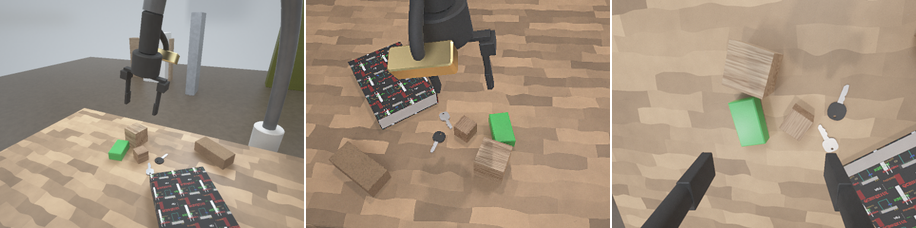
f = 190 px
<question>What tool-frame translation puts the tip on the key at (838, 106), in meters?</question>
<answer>0.081 m right; 0.003 m up; 0.135 m forward</answer>
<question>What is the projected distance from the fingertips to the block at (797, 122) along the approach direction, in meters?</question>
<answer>approximately 0.116 m</answer>
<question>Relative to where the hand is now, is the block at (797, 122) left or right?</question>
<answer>right</answer>
